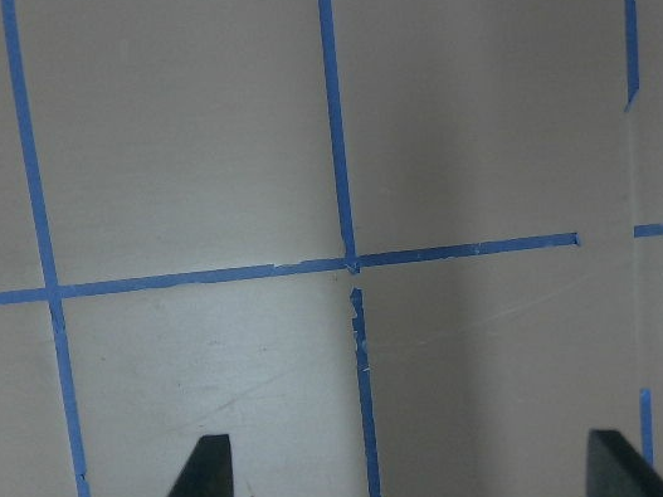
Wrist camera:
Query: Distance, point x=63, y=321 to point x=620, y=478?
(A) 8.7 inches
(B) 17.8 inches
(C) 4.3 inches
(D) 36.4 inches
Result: B
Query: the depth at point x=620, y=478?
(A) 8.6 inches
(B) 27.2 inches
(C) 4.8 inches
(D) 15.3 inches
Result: C
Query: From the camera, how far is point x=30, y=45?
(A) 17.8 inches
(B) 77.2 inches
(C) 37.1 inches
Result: A
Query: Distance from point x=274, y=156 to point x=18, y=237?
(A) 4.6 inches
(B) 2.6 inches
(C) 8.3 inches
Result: C
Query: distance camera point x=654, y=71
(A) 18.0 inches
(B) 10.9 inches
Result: A
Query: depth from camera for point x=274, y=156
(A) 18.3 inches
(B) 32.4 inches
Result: A
